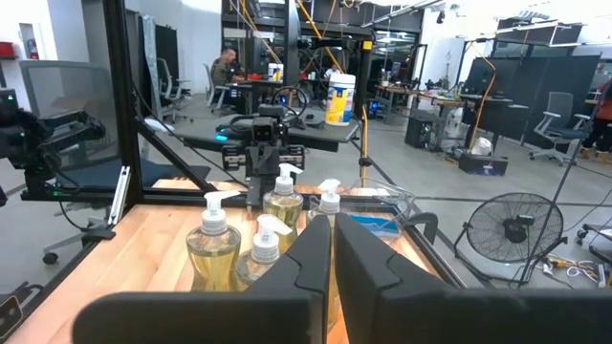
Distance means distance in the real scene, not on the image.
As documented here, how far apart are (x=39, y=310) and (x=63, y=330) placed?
7.0 cm

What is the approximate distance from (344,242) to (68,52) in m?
6.28

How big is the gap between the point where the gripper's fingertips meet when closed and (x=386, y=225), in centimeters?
73.4

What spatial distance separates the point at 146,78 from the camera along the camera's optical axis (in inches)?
204.89

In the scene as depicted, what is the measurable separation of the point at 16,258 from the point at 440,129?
5260mm

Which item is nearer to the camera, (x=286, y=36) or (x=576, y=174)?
(x=286, y=36)

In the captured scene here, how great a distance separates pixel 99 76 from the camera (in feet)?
6.12

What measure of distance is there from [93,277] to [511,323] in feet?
2.25

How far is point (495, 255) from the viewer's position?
2.05 metres

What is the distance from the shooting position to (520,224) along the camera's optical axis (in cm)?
194.3

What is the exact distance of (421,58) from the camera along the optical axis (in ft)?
18.81

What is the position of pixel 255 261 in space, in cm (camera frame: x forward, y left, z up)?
(31.3, 4.8, -8.8)

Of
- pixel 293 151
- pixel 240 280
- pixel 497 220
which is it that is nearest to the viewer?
pixel 240 280

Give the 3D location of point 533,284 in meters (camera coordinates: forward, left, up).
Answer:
(2.022, -1.518, -0.727)

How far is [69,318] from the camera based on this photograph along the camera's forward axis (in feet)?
1.55

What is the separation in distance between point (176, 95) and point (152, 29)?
3.603 feet

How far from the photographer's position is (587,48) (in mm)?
4690

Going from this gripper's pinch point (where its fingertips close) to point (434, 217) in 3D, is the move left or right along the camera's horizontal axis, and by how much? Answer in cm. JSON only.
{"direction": "right", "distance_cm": 34.1}

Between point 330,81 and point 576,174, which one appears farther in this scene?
point 576,174

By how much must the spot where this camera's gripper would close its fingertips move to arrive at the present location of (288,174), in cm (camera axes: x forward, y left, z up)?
(36.7, 3.3, 1.8)

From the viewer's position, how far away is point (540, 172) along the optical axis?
14.515ft

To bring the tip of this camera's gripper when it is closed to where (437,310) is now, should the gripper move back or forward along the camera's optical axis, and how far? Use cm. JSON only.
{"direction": "back", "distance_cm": 6.6}

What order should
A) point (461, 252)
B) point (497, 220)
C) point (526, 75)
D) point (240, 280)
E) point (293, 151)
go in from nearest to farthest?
1. point (240, 280)
2. point (293, 151)
3. point (497, 220)
4. point (461, 252)
5. point (526, 75)

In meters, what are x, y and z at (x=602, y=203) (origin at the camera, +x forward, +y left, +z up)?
(3.365, -3.287, -0.316)

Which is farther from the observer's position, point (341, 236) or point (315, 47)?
point (315, 47)

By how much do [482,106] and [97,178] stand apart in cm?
462.4

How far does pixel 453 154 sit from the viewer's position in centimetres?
466.4
